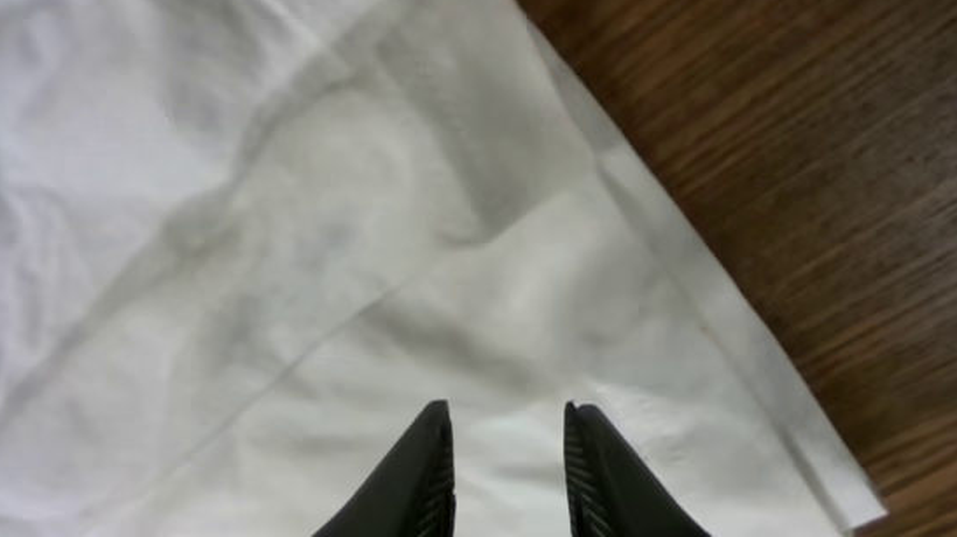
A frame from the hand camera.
The TCP must translate sideways to align with the white fabric located at (326,221), by 4.0 cm to the left.
For the fingers to point right at the white fabric located at (326,221), the wrist-cam view says move up.
Along the tool axis, the white fabric located at (326,221) sits beyond the tool tip by 3.4 cm.
